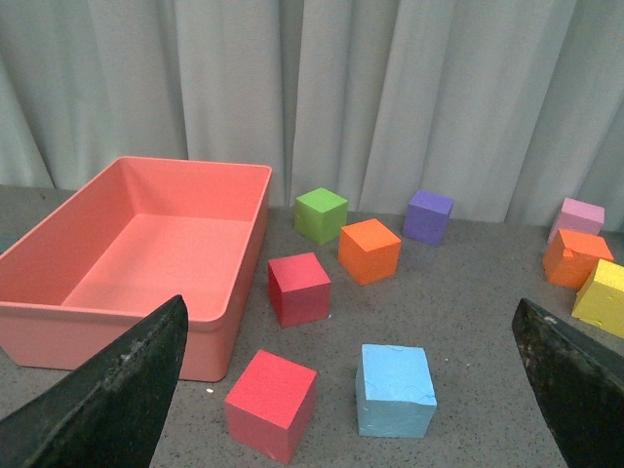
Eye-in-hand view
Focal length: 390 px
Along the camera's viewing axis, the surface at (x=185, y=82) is 61.0 centimetres out.
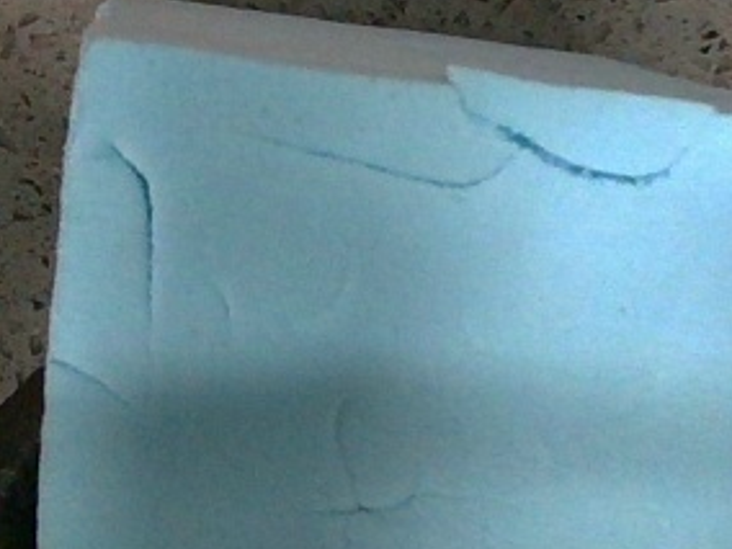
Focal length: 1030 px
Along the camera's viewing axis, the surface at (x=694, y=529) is 7.8 centimetres out.
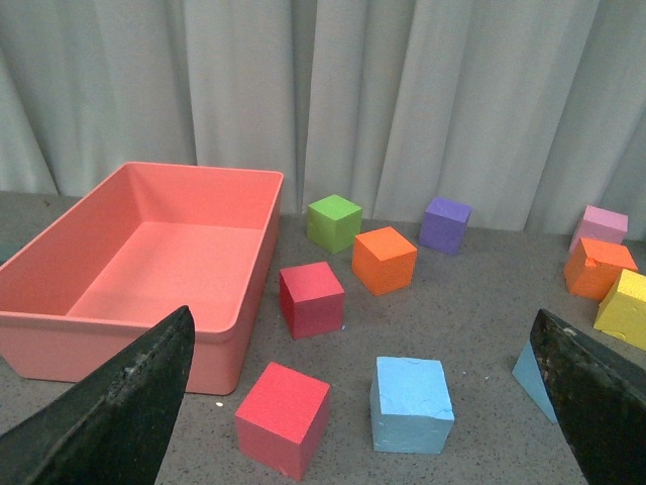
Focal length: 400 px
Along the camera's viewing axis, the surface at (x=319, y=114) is 60.8 centimetres out.
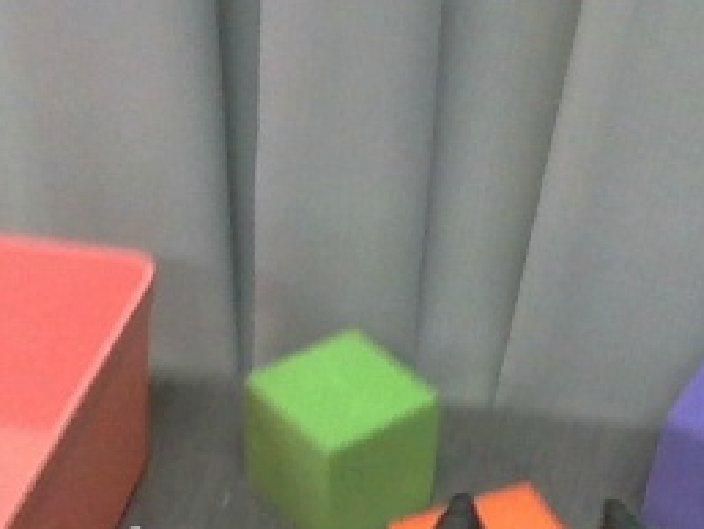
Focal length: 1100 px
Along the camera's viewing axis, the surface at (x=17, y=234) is 54.6 centimetres out.
